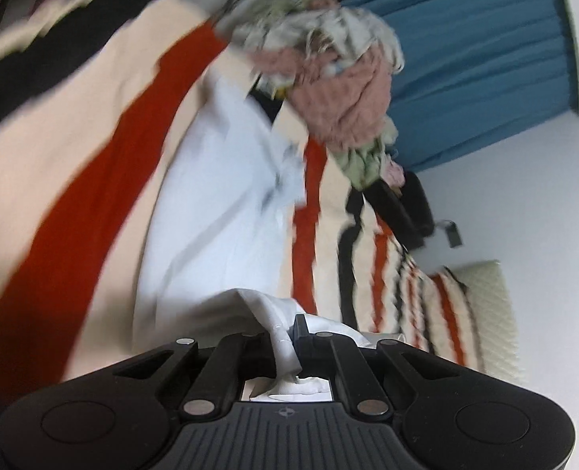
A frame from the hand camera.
[INFO] point (192, 153) camera distance: 15.1 in
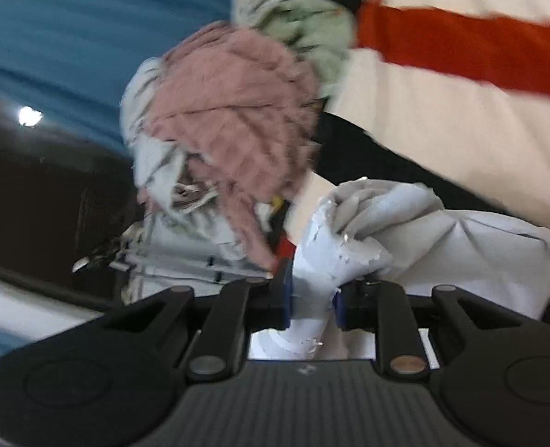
[INFO] point (118, 259) camera distance: 51.7 in
